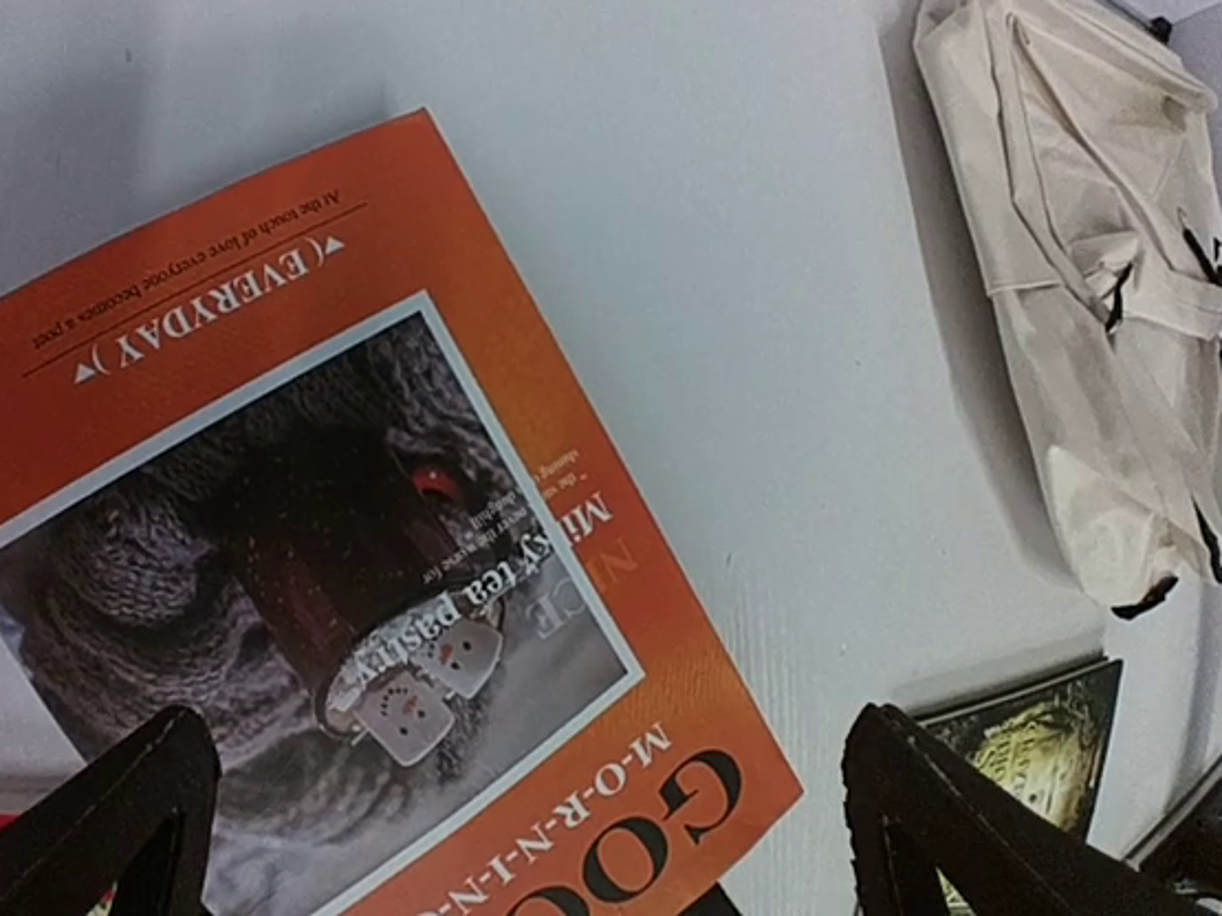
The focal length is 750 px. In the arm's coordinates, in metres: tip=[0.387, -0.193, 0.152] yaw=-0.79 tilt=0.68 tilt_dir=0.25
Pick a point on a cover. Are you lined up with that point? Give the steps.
Cover: at (276, 470)
Spot straight below the gripper: (393, 618)
Error right in the image ≈ -0.031 m
Error up in the image ≈ 0.040 m
Image right, in the arm's axes = (cos(yaw), sin(yaw)) = (cos(-0.79), sin(-0.79)) = (0.704, -0.710)
Image up, in the arm's axes = (-sin(yaw), cos(yaw)) = (0.710, 0.704)
Move = error right · image right + error up · image up = -0.031 · (0.704, -0.710) + 0.040 · (0.710, 0.704) = (0.007, 0.050) m
New position = tip + move = (0.387, -0.193) + (0.007, 0.050) = (0.394, -0.143) m
Length of the move = √(0.007² + 0.050²) = 0.050 m
Lined up (within 0.02 m)? 0.050 ≥ 0.02, so no
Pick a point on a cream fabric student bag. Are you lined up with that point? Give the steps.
Cream fabric student bag: at (1073, 124)
Spot straight below the gripper: (393, 618)
Error right in the image ≈ 0.369 m
Error up in the image ≈ 0.227 m
Image right, in the arm's axes = (cos(yaw), sin(yaw)) = (cos(-0.79), sin(-0.79)) = (0.704, -0.710)
Image up, in the arm's axes = (-sin(yaw), cos(yaw)) = (0.710, 0.704)
Move = error right · image right + error up · image up = 0.369 · (0.704, -0.710) + 0.227 · (0.710, 0.704) = (0.421, -0.102) m
New position = tip + move = (0.387, -0.193) + (0.421, -0.102) = (0.808, -0.295) m
Length of the move = √(0.421² + (-0.102)²) = 0.433 m
Lined up (within 0.02 m)? 0.433 ≥ 0.02, so no
